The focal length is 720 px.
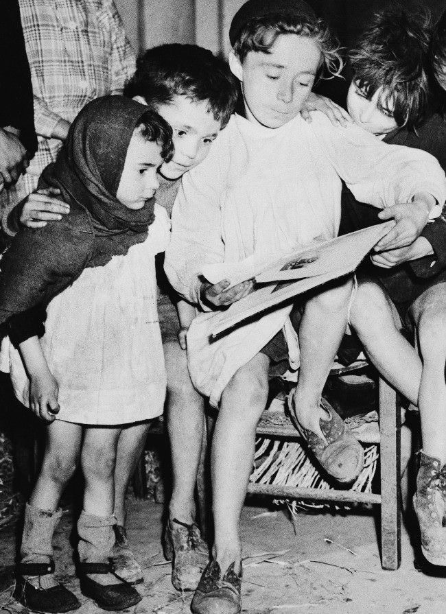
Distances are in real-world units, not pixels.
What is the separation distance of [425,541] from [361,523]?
0.52m

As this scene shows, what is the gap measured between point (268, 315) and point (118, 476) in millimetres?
577

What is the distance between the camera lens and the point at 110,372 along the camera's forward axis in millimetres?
1727

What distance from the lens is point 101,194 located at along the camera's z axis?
166 cm

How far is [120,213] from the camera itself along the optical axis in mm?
1678

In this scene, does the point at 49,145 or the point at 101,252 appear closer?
the point at 101,252

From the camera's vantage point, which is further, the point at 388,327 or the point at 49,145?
the point at 49,145

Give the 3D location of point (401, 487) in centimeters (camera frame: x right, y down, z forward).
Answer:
(53, 54, 215)

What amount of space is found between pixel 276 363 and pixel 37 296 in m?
0.64

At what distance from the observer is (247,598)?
1780mm

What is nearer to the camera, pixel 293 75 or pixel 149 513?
pixel 293 75

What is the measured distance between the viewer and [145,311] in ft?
5.86

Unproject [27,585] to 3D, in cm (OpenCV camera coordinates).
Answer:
(-47, 67, 172)

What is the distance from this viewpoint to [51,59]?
2.32 m

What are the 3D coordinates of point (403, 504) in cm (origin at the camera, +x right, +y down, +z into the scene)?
(53, 58, 213)

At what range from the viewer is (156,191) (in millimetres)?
1929

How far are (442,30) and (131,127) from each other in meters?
0.84

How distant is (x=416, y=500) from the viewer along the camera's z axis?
5.52 ft

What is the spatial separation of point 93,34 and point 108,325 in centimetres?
119

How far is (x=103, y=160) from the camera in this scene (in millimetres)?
1658

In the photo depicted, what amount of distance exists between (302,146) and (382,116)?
0.23 metres
